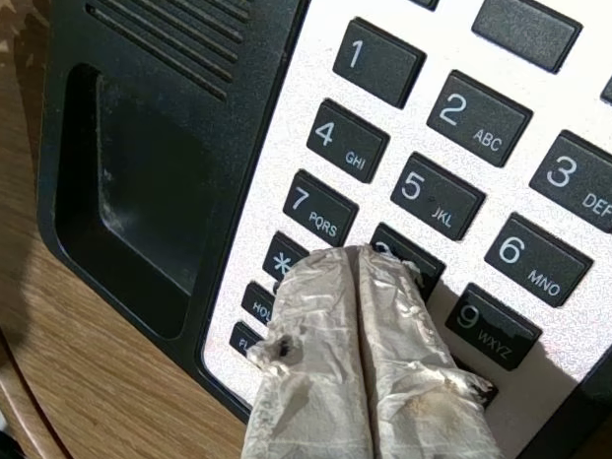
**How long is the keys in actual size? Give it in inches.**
~0.6 in.

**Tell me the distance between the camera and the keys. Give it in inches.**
~3.9 in.

